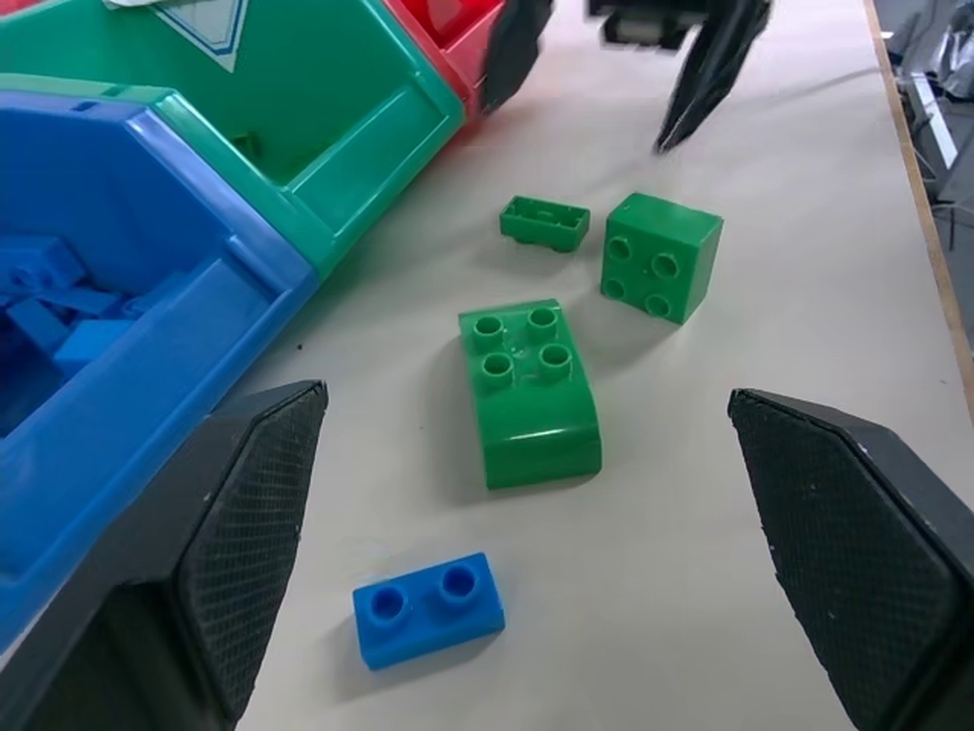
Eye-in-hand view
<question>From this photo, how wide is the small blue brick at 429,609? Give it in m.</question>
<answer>The real-world width of the small blue brick at 429,609 is close to 0.018 meters.</answer>
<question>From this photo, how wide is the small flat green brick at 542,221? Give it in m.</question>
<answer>The real-world width of the small flat green brick at 542,221 is close to 0.018 meters.</answer>
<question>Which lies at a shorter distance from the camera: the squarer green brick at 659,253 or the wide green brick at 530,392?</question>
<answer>For the squarer green brick at 659,253 versus the wide green brick at 530,392, closer to the camera is the wide green brick.</answer>
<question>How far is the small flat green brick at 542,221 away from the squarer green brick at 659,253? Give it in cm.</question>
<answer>The squarer green brick at 659,253 lies at a distance from the small flat green brick at 542,221 of about 5.8 centimeters.</answer>
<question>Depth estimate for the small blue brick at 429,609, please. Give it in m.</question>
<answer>From the viewpoint of this photo, the small blue brick at 429,609 is 0.131 meters away.</answer>
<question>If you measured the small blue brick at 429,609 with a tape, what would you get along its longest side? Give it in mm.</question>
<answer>The maximum extent of the small blue brick at 429,609 is roughly 31 millimeters.</answer>
